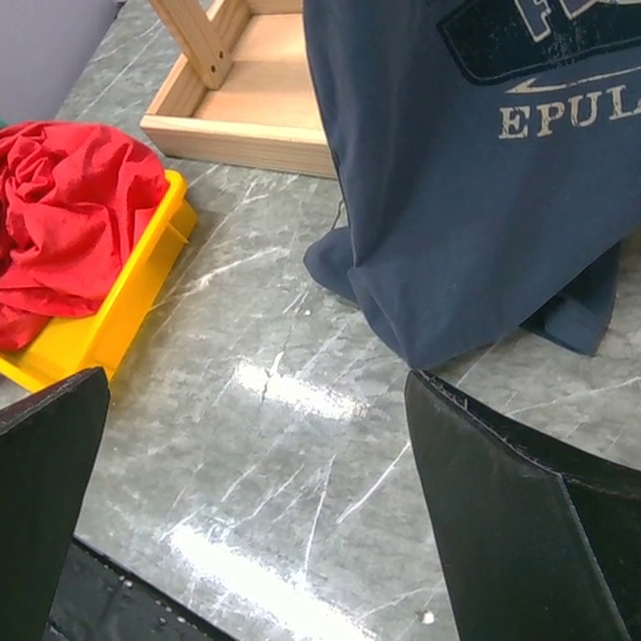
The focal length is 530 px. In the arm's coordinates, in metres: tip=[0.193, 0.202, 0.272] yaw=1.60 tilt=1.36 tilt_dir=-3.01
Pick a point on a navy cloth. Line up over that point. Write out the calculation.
Navy cloth: pixel (509, 134)
Going straight down, the gripper lands at: (428, 500)
Gap right in the picture ~ 0.092 m
Gap up in the picture ~ 0.163 m
Picture right, in the arm's axes = (cos(yaw), sin(yaw)) = (cos(1.60), sin(1.60)) = (-0.029, 1.000)
Picture up, in the arm's axes = (-sin(yaw), cos(yaw)) = (-1.000, -0.029)
Move = gap right * picture right + gap up * picture up = 0.092 * (-0.029, 1.000) + 0.163 * (-1.000, -0.029) = (-0.166, 0.087) m
New position = tip + move = (0.193, 0.202) + (-0.166, 0.087) = (0.027, 0.289) m
Distance to move = sqrt((-0.166)**2 + 0.087**2) = 0.187 m
Lined up before the move (within 0.02 m)? 0.187 >= 0.02, so no
